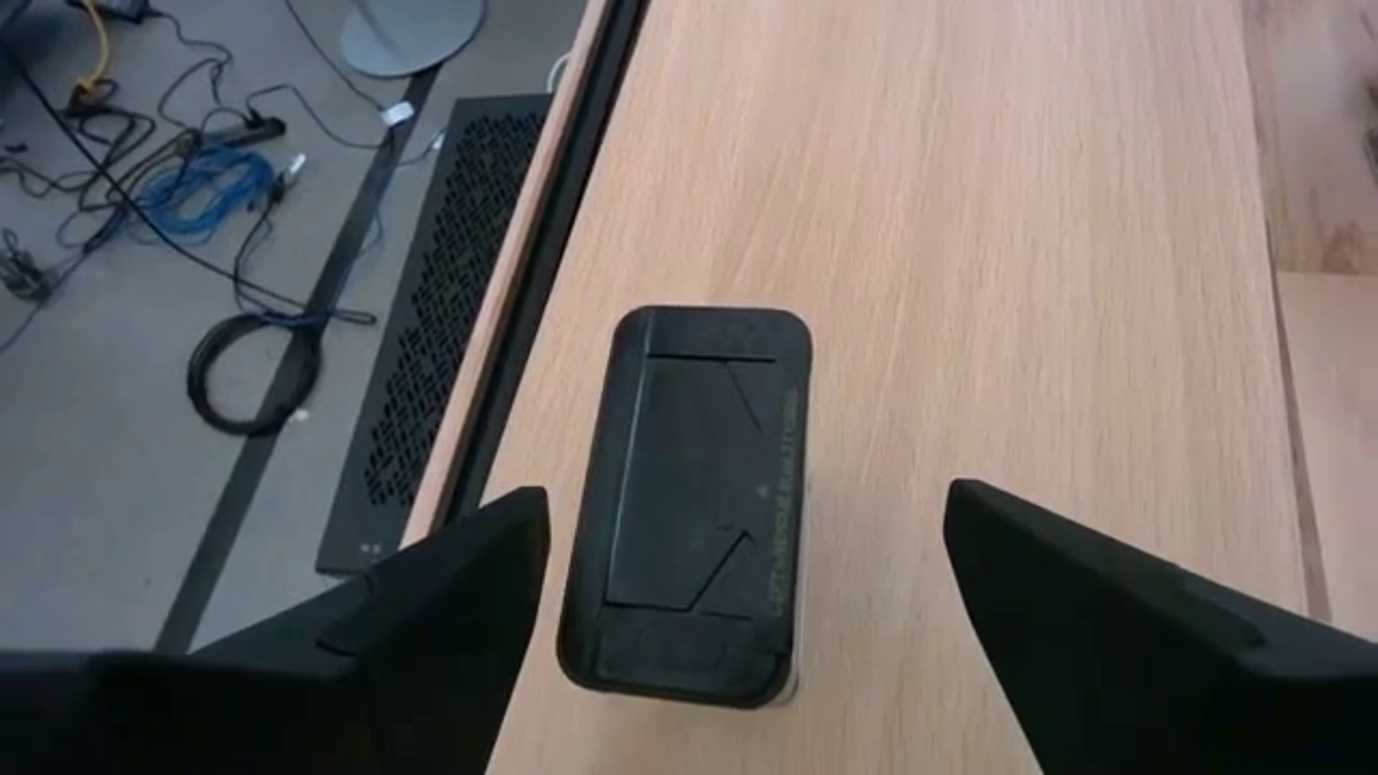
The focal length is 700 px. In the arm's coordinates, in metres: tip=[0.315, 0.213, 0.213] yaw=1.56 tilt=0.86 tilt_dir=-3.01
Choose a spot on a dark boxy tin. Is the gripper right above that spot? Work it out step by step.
Dark boxy tin: pixel (690, 496)
Going straight down, the gripper lands at: (759, 515)
Error right in the picture ~ -0.008 m
Error up in the picture ~ -0.003 m
Picture right, in the arm's axes = (cos(yaw), sin(yaw)) = (cos(1.56), sin(1.56)) = (0.011, 1.000)
Picture up, in the arm's axes = (-sin(yaw), cos(yaw)) = (-1.000, 0.011)
Move = error right * picture right + error up * picture up = -0.008 * (0.011, 1.000) + (-0.003) * (-1.000, 0.011) = (0.003, -0.008) m
Target = tip + move = (0.315, 0.213) + (0.003, -0.008) = (0.318, 0.205) m
Distance to move = sqrt(0.003**2 + (-0.008)**2) = 0.009 m
Lined up (within 0.02 m)? 0.009 < 0.02, so yes
